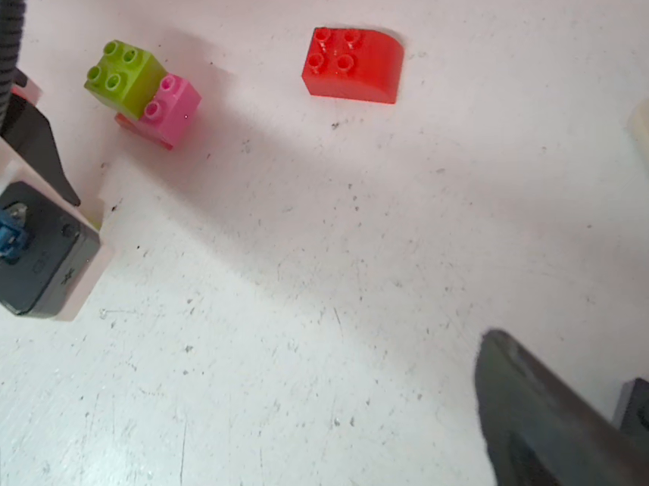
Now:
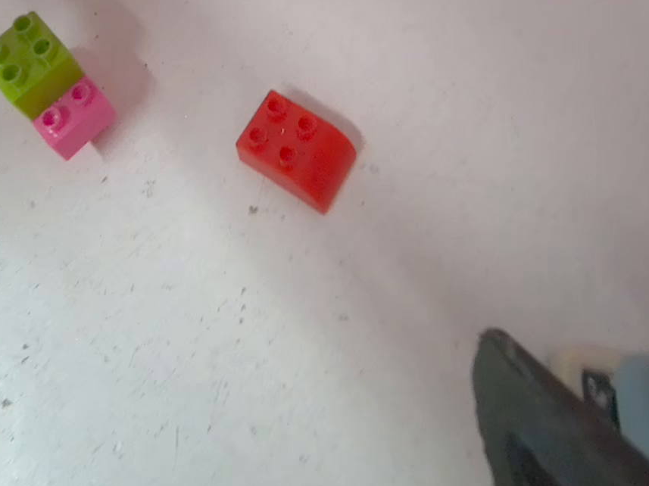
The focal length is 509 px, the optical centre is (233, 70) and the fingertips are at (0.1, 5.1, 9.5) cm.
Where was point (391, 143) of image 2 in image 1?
[429, 30]
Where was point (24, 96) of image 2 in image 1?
[127, 96]
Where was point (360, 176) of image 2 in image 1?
[413, 63]
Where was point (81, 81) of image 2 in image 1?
[167, 75]
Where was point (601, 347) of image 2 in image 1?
out of view
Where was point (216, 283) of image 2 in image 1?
[326, 190]
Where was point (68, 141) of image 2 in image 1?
[171, 125]
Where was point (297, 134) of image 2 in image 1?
[347, 46]
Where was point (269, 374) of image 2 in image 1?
[395, 237]
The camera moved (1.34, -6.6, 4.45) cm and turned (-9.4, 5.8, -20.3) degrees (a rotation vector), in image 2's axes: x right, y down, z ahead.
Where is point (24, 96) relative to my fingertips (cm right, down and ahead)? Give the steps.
In image 1: (127, 96)
Lens distortion: small
Without the rotation = (127, 96) rotated by (9.4, -5.8, 20.3) degrees = (84, -36)
Shift in y = -36 - 96 = -132 px
Pixels from centre = -36 - 70 = -106 px
Depth = (focal length · move down - pixels from centre · move ahead) / shift = (509 · (-6.6) - (-106) · 4.45) / (-132) = (-3359.4 - (-471.7)) / (-132) = -2887.7 / (-132) = 21.9 cm
Right of the camera = (x - centre x) · depth / focal length = (24 - 233) · 21.9 / 509 = -9.0 cm
Down from the camera = (y - centre y) · depth / focal length = (96 - 70) · 21.9 / 509 = 1.1 cm
Offset = (right, down, depth) - fingertips = (-9.0, 1.1, 21.9) - (0.1, 5.1, 9.5) = (-9.1, -4.0, 12.4) cm
Between the fingers? no
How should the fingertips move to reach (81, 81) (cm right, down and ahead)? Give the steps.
In image 1: (167, 75)
Lens distortion: small
Without the rotation = (167, 75) rotated by (9.4, -5.8, 20.3) degrees = (131, -42)
Shift in y = -42 - 81 = -123 px
Pixels from centre = -42 - 70 = -112 px
Depth = (focal length · move down - pixels from centre · move ahead) / shift = (509 · (-6.6) - (-112) · 4.45) / (-123) = (-3359.4 - (-498.4)) / (-123) = -2861 / (-123) = 23.3 cm
Right of the camera = (x - centre x) · depth / focal length = (81 - 233) · 23.3 / 509 = -7.0 cm
Down from the camera = (y - centre y) · depth / focal length = (81 - 70) · 23.3 / 509 = 0.5 cm
Offset = (right, down, depth) - fingertips = (-7.0, 0.5, 23.3) - (0.1, 5.1, 9.5) = (-7.1, -4.6, 13.8) cm
Between the fingers? no
